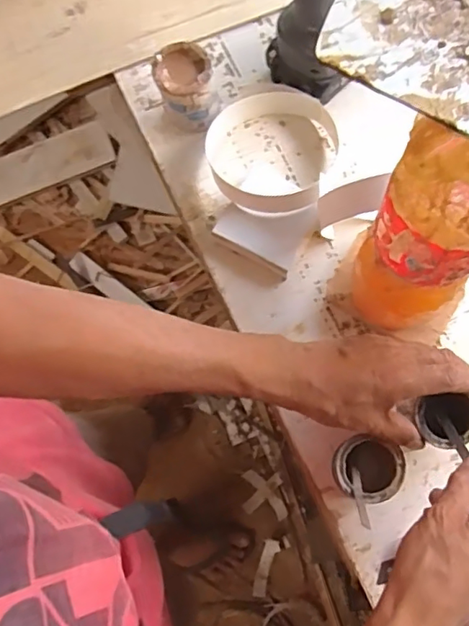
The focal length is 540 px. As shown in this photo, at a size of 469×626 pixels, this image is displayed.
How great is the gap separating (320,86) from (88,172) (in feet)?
3.318

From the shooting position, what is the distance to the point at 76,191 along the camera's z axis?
1.458 meters

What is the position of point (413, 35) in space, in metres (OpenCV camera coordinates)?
(0.064, -0.097, 0.189)

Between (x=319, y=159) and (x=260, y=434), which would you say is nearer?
(x=319, y=159)

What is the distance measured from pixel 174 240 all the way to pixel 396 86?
3.982 ft

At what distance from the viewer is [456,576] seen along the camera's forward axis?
293mm

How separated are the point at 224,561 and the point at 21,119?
1130 mm

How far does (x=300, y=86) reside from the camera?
1.762ft

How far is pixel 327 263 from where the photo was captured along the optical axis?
1.674 feet

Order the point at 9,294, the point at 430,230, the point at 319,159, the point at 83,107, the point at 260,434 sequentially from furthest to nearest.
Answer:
the point at 83,107 → the point at 260,434 → the point at 319,159 → the point at 9,294 → the point at 430,230

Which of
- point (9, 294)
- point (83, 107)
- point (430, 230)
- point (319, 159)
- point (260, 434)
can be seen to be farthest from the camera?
point (83, 107)

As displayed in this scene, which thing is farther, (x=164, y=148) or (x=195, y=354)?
(x=164, y=148)

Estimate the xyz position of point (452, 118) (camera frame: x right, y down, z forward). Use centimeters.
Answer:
(7.2, -6.3, 17.2)

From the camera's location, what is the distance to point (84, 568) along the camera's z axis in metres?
0.333

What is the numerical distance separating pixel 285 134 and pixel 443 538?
405 mm

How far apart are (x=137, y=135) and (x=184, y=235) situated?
0.252 meters

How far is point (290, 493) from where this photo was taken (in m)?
1.176

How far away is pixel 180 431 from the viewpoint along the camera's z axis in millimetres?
1288

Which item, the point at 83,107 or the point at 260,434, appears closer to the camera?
the point at 260,434

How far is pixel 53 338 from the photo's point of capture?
32.7 cm

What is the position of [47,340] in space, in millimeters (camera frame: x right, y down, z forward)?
(-100, 17, 327)

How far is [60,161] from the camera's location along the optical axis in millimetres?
1446

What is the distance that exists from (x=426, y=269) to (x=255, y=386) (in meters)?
0.135
